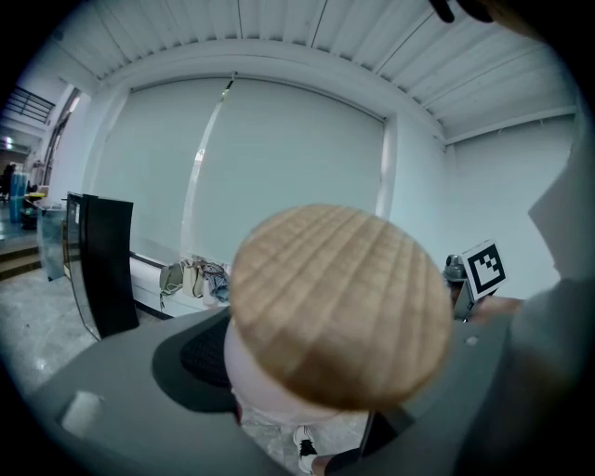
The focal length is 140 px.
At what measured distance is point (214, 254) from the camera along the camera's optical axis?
1.13m

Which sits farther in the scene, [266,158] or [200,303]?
[266,158]

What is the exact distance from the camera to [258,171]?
1.10 metres

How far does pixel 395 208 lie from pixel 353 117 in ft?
3.43

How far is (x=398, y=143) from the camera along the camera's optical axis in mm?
1048

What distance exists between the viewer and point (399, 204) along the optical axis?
3.556ft

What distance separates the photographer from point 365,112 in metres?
1.16

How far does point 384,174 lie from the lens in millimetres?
1221

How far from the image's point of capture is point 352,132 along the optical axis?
1.17m

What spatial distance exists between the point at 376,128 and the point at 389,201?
2.878 feet

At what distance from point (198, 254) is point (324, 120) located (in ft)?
5.68

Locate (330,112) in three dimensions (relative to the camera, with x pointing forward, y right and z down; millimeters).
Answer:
(1118, 328, -1242)

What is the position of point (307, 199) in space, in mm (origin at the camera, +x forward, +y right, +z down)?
(1180, 82, -321)

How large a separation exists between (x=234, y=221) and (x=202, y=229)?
311 mm

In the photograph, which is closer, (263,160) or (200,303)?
(200,303)

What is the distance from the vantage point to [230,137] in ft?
3.35

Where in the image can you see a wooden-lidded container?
(340,308)
